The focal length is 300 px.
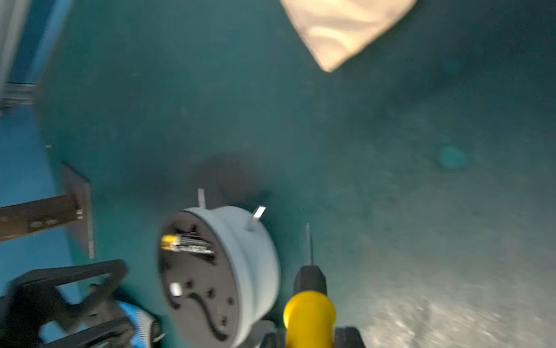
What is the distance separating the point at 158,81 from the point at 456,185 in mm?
332

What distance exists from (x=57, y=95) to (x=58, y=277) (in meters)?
0.486

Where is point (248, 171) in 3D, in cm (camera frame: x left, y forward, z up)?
(2.6, 28.2, 0.2)

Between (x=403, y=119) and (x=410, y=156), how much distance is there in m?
0.022

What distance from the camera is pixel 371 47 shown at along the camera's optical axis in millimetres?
191

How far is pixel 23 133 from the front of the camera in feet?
2.298

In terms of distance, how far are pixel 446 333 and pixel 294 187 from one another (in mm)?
140

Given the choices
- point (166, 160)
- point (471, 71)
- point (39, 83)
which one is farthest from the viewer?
point (39, 83)

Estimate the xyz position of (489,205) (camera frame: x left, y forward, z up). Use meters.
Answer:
(-0.115, 0.156, -0.016)

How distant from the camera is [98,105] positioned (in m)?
0.498

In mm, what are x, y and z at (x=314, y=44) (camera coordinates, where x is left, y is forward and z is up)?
(-25, 205, 81)

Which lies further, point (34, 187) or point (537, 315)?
point (34, 187)

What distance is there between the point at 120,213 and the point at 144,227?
0.263 ft

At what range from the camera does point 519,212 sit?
0.485 feet

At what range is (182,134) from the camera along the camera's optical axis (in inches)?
13.72

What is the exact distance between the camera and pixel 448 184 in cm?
16.9

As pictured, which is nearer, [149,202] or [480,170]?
[480,170]

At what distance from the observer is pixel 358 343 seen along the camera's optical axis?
7.5cm

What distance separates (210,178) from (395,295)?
8.17 inches

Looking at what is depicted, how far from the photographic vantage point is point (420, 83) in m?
0.174

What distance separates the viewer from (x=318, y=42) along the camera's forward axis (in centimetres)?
20.4

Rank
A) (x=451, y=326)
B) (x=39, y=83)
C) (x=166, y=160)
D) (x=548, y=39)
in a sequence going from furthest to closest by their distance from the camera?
(x=39, y=83) > (x=166, y=160) > (x=451, y=326) > (x=548, y=39)
